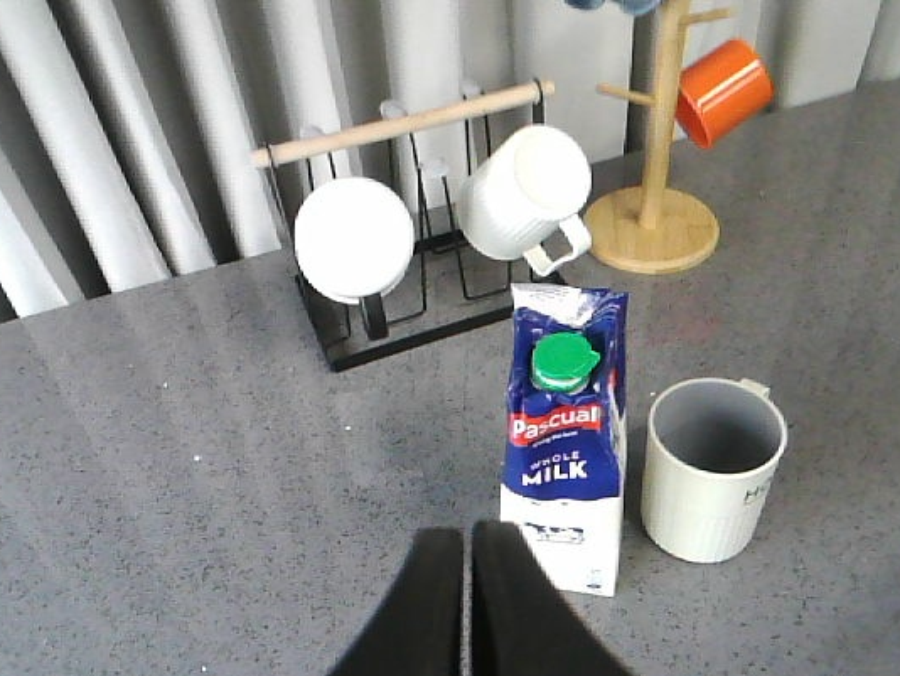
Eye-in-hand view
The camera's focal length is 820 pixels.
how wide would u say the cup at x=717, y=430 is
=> About 75 millimetres
